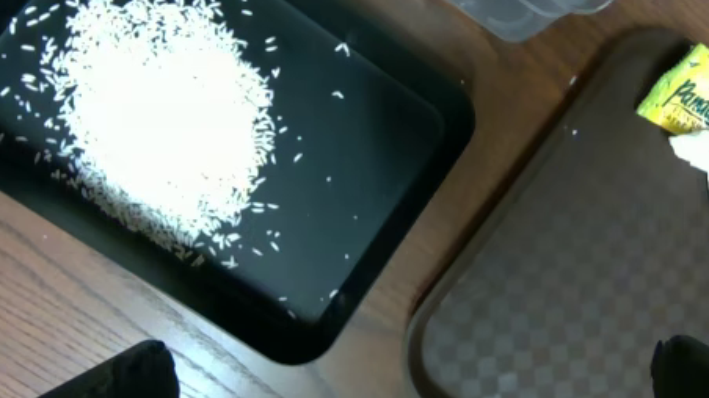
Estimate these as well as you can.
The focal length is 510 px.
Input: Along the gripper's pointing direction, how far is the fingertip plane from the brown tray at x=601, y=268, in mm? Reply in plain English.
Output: Along the gripper's pointing direction, the brown tray at x=601, y=268 lies ahead of the fingertips by 211 millimeters.
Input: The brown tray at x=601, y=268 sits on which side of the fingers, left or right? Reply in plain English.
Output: Compared with the jaws, the brown tray at x=601, y=268 is off to the right.
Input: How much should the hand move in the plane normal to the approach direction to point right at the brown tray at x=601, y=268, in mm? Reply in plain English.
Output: The sideways and vertical offset from the gripper's axis to the brown tray at x=601, y=268 is 127 millimeters to the right and 127 millimeters down.
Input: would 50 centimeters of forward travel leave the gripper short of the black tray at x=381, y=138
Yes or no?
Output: No.
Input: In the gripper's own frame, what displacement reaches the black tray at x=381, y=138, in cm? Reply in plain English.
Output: The hand-frame displacement from the fingertips to the black tray at x=381, y=138 is 1.9 centimeters to the left, 4.4 centimeters down and 23.5 centimeters forward.
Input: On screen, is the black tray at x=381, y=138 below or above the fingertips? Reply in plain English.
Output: In the photo, the black tray at x=381, y=138 is above the fingertips.
